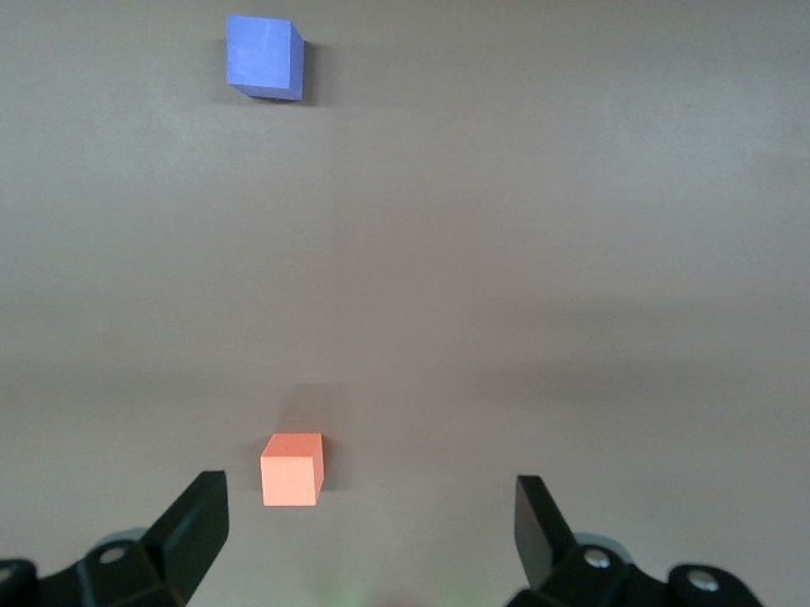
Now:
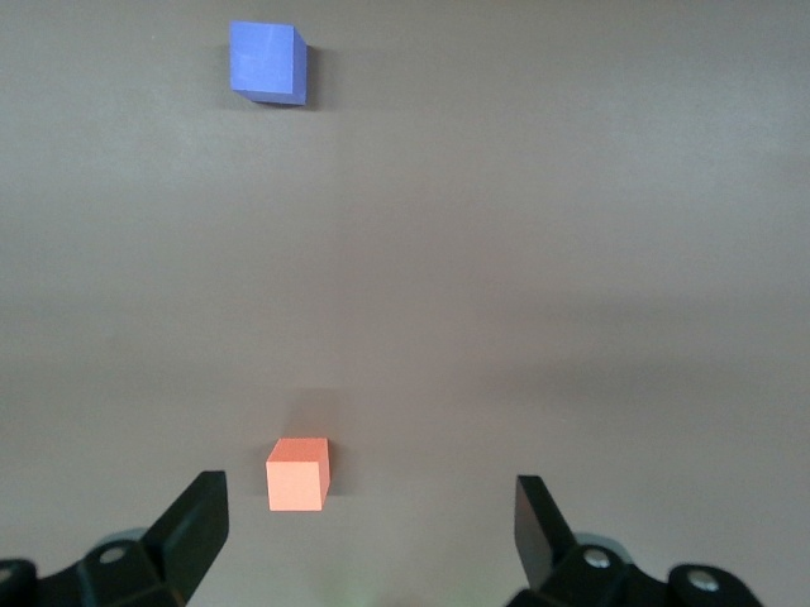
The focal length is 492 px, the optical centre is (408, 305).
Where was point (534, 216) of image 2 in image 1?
[528, 213]
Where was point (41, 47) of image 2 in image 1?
[34, 38]
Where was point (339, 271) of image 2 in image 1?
[335, 266]
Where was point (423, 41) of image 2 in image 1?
[419, 38]
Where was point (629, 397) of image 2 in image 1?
[621, 393]
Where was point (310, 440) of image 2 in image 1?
[304, 436]
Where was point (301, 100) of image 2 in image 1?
[298, 95]
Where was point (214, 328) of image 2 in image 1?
[208, 323]
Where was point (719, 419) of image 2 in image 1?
[708, 415]
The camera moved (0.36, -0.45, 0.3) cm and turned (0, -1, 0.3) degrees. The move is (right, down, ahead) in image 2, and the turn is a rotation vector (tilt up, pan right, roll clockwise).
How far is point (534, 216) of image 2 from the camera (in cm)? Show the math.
Same point in image 1: (528, 213)
Lens distortion: small
Without the rotation = (528, 213) rotated by (0, 1, -0.3) degrees = (537, 212)
Disparity in y = 212 − 216 = -4 px, too small to triangulate
Depth ≈ 54.9 cm
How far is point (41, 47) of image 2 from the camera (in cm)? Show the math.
Same point in image 1: (34, 38)
Lens distortion: small
Without the rotation = (34, 38) rotated by (0, 1, -0.3) degrees = (46, 43)
Disparity in x = 46 − 41 = 5 px, too small to triangulate
Depth ≈ 50.9 cm
